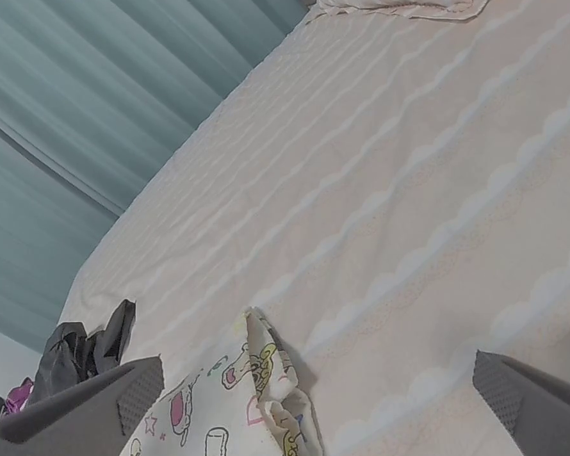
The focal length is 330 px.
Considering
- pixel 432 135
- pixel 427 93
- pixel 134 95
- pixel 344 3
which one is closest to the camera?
pixel 432 135

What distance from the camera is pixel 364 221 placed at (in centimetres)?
27.8

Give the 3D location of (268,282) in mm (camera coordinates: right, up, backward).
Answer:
(-17, -54, -333)

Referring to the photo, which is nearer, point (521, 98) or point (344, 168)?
point (521, 98)

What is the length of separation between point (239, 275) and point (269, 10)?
1379 millimetres

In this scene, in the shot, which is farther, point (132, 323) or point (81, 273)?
point (81, 273)

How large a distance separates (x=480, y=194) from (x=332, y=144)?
0.699 feet

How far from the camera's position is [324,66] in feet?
1.874

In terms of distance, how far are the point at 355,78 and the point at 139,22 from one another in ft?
4.126

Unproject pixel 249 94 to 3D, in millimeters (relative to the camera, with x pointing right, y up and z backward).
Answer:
(-107, 384, -913)

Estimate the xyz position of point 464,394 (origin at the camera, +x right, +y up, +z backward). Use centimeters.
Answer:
(9.3, -9.0, -15.2)

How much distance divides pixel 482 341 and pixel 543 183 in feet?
0.348

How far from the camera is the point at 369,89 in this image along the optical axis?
0.398m

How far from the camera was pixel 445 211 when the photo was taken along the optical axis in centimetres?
22.1

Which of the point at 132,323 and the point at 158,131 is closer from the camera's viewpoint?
the point at 132,323

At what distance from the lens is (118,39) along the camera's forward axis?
1242 millimetres

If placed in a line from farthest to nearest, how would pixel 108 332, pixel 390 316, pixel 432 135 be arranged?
pixel 108 332
pixel 432 135
pixel 390 316

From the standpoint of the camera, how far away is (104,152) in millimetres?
1516

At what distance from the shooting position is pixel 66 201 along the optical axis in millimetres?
1624

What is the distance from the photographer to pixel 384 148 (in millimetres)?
311

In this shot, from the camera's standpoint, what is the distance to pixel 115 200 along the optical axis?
1662 mm

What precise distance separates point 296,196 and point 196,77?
4.179 feet

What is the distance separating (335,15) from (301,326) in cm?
76.2
